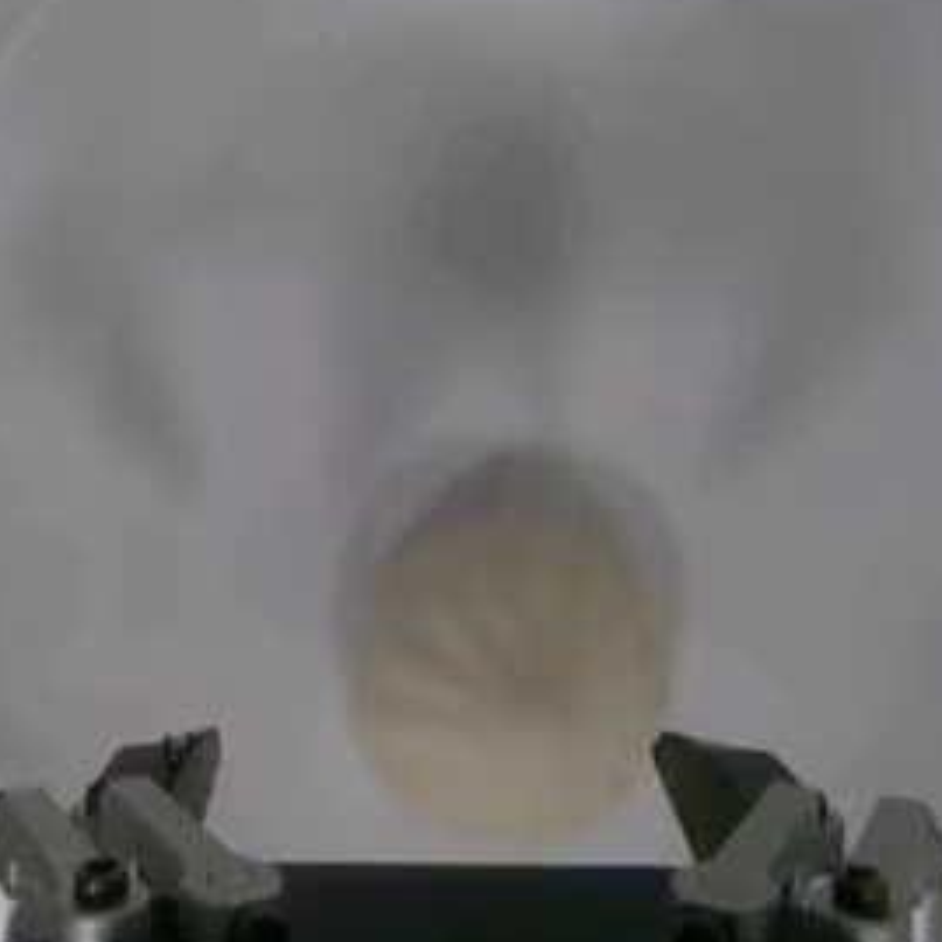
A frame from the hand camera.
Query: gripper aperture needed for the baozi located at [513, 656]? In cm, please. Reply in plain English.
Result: A gripper closing on the baozi located at [513, 656] needs an opening of about 9.1 cm.
